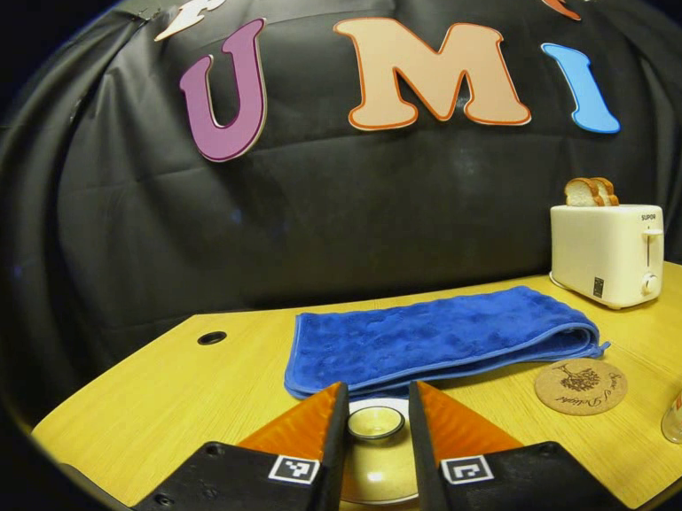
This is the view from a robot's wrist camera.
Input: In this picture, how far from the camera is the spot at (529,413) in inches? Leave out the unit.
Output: 5.8
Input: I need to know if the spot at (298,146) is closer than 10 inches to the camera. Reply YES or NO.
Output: NO
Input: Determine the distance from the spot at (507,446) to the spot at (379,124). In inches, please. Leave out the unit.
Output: 19.6
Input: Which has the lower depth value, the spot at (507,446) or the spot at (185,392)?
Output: spot at (507,446)
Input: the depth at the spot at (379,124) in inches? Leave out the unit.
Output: 17.1
